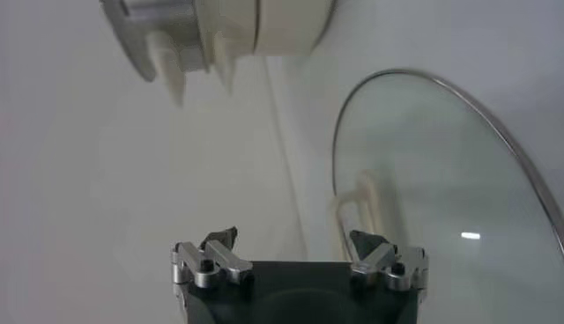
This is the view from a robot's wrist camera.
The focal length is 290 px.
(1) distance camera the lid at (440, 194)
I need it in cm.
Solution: Its depth is about 23.5 cm.
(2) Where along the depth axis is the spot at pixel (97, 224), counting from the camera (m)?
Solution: Somewhere near 0.595 m.
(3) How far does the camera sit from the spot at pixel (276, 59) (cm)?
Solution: About 56.2 cm.
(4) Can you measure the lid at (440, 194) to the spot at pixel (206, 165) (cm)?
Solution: My estimate is 50.6 cm.
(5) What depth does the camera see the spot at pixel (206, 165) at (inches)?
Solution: It's about 25.3 in away.
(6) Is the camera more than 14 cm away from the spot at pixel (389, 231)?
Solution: Yes
